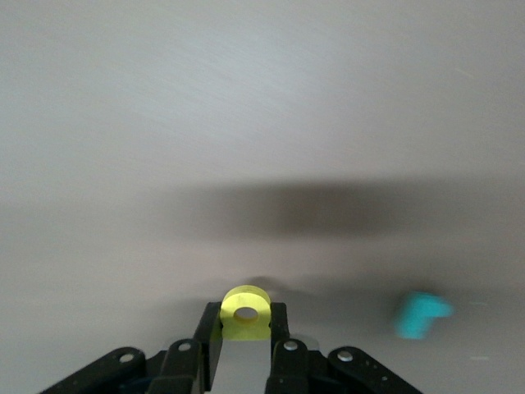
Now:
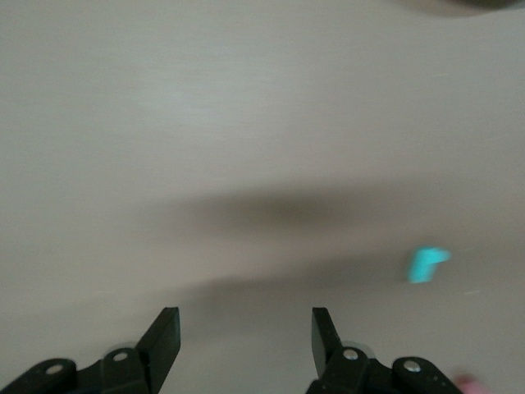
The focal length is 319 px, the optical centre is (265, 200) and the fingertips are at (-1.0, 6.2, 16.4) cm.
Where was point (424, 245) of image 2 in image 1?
[421, 291]
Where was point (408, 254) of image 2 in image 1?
[401, 298]
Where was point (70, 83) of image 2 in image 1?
out of view
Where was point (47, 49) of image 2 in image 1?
out of view
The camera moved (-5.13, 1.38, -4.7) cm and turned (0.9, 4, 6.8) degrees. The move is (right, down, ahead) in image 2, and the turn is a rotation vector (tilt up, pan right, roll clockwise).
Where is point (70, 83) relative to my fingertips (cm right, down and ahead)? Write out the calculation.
In image 1: out of view, so can't triangulate
Depth ≈ 19.5 cm
Right of the camera ≈ -12.0 cm
Down from the camera ≈ -7.3 cm
From the fingertips = (right, down, depth) - fingertips = (-12.0, -7.3, 19.5) - (-1.0, 6.2, 16.4) = (-11.0, -13.5, 3.1) cm
Between the fingers? no
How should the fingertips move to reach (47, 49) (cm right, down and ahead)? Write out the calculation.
In image 1: out of view, so can't triangulate
Depth ≈ 19.1 cm
Right of the camera ≈ -13.2 cm
Down from the camera ≈ -9.1 cm
From the fingertips = (right, down, depth) - fingertips = (-13.2, -9.1, 19.1) - (-1.0, 6.2, 16.4) = (-12.2, -15.3, 2.7) cm
Between the fingers? no
